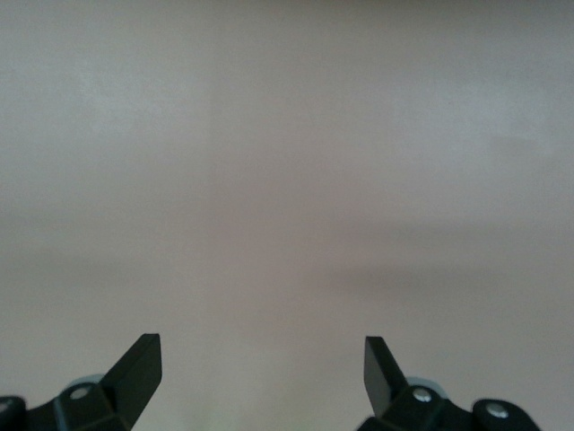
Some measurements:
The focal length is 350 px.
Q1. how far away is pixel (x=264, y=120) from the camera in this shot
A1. Roughly 21.7 in.

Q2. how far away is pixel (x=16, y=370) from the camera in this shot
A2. Roughly 24.2 in.

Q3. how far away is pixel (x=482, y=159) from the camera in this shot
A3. Roughly 22.7 in.

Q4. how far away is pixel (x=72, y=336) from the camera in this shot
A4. Roughly 23.9 in.

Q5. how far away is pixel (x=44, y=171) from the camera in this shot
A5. Roughly 21.7 in.

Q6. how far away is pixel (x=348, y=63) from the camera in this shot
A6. Roughly 21.3 in.

